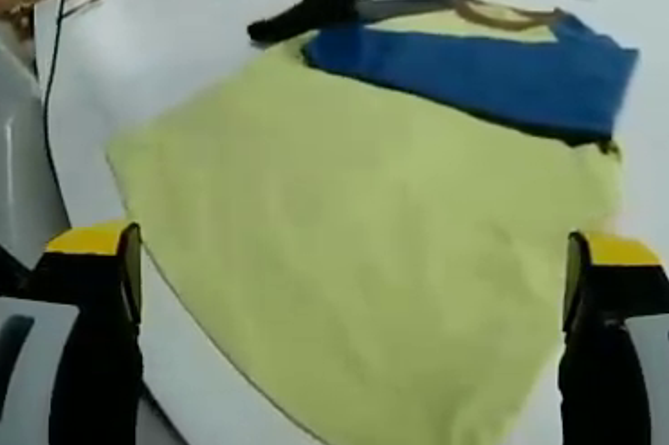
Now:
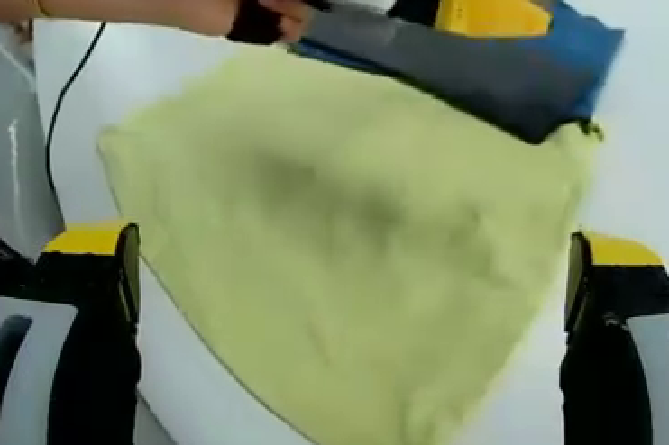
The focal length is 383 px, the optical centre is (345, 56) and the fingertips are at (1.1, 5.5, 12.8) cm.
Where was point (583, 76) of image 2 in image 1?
[598, 95]
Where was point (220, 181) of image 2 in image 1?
[235, 189]
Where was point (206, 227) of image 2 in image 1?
[221, 235]
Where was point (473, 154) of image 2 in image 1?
[494, 170]
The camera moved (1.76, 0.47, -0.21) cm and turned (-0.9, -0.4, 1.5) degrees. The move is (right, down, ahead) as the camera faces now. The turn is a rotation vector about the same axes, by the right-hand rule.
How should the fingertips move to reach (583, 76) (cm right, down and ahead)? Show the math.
Match in image 1: (598, 95)
Lens distortion: too large to triangulate
Depth ≈ 25.1 cm
Right of the camera ≈ 18.1 cm
Down from the camera ≈ 1.5 cm
From the fingertips = (right, down, depth) - fingertips = (18.1, 1.5, 25.1) - (1.1, 5.5, 12.8) = (17.0, -4.0, 12.3) cm
Between the fingers? no
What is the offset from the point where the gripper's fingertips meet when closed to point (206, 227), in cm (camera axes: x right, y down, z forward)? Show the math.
Match in image 1: (221, 235)
Lens distortion: too large to triangulate
Depth ≈ 20.7 cm
Right of the camera ≈ -8.5 cm
Down from the camera ≈ 10.5 cm
From the fingertips = (right, down, depth) - fingertips = (-8.5, 10.5, 20.7) - (1.1, 5.5, 12.8) = (-9.6, 5.0, 7.9) cm
Between the fingers? no
